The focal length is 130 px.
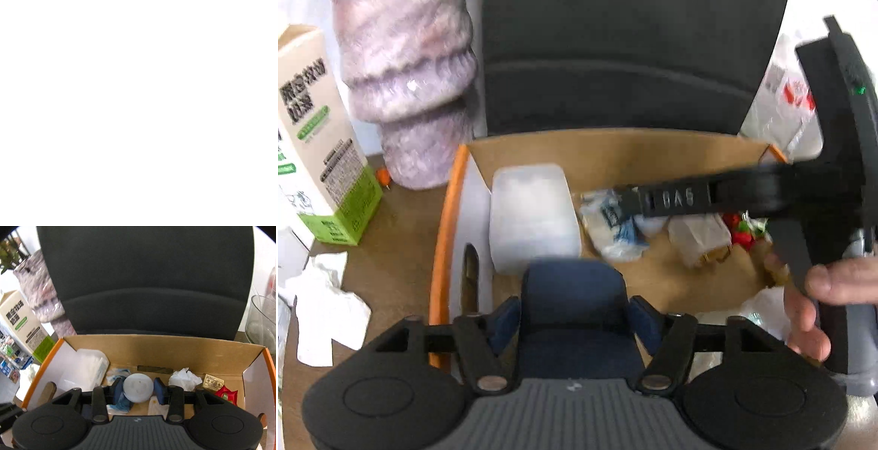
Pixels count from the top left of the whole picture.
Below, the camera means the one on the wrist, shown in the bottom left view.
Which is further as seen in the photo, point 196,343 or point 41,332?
point 41,332

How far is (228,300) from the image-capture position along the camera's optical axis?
98 mm

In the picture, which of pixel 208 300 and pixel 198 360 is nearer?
pixel 208 300

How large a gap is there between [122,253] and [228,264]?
101 millimetres

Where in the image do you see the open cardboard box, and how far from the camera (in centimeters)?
(155, 346), 15.9 centimeters

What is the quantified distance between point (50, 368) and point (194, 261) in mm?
242

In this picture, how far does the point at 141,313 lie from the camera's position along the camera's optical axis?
15.2 centimetres

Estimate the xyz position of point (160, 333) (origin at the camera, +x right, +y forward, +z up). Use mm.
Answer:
(29, 166, 21)

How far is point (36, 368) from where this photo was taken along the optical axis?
27.0 cm

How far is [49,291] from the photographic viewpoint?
170mm

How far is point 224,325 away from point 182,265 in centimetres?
8.1

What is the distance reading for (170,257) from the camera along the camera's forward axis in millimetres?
91

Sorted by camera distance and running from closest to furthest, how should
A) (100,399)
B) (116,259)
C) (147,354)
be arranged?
1. (100,399)
2. (116,259)
3. (147,354)

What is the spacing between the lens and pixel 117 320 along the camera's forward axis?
0.565 feet

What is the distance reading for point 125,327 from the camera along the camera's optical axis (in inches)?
6.97

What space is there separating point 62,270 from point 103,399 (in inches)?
6.61

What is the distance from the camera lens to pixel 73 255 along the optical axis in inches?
4.29

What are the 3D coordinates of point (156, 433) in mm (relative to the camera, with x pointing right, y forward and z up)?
(8, 47, -36)
